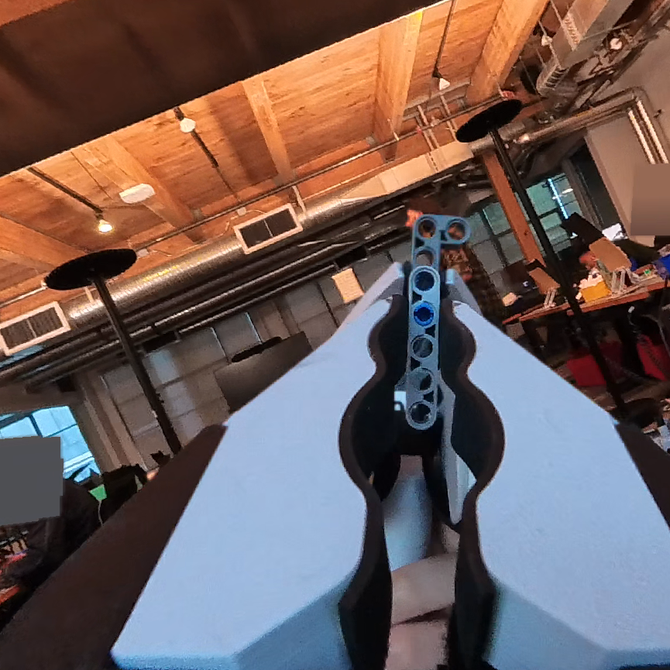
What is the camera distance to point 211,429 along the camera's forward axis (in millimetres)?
98

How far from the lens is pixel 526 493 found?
0.258 ft

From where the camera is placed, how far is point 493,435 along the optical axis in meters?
0.091

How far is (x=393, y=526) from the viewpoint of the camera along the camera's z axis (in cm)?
22.0

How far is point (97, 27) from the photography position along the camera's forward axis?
3016 millimetres

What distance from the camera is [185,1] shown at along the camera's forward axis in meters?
2.993

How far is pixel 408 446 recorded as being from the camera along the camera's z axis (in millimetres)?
243

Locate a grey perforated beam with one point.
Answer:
[427, 335]
